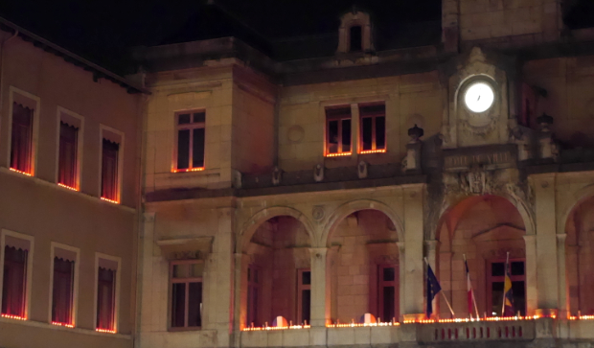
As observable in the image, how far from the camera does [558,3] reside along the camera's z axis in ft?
141

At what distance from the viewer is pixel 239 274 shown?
43.8 metres

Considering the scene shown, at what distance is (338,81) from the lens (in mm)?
46064

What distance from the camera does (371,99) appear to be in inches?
1800

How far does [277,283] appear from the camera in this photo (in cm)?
4614

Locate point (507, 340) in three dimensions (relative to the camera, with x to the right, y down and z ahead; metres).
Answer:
(6.43, 5.10, 39.52)

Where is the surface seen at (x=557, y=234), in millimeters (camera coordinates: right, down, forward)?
(8060, 1871, 39997)

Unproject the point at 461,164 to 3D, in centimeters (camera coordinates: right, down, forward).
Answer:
(528, -31, 4155)

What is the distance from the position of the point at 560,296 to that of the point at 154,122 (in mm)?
15690

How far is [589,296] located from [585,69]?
756 cm

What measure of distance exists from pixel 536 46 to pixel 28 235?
17608 millimetres

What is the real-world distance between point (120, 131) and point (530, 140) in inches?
555

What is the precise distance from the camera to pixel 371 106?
1807 inches

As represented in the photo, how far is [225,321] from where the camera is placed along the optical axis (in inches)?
1704

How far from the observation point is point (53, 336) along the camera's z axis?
1596 inches

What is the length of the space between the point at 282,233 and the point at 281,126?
3.91m

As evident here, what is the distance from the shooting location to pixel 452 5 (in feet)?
146

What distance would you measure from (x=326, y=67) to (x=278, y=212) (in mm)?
5816
